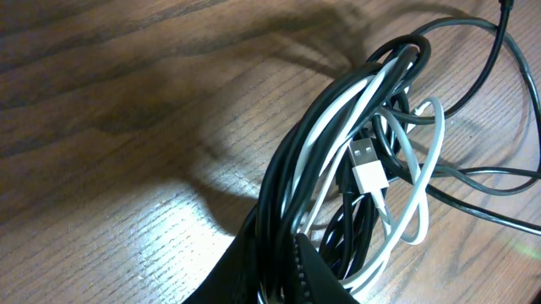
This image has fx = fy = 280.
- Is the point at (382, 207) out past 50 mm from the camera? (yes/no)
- yes
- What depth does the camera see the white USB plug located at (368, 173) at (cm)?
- I'd estimate 12.7 cm.
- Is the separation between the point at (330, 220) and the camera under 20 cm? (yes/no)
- yes
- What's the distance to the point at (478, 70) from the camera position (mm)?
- The point at (478, 70) sits about 201 mm away.
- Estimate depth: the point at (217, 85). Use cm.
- The point at (217, 85) sits about 12.3 cm away.
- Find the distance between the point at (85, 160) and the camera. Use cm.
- Depth: 10.6 cm.
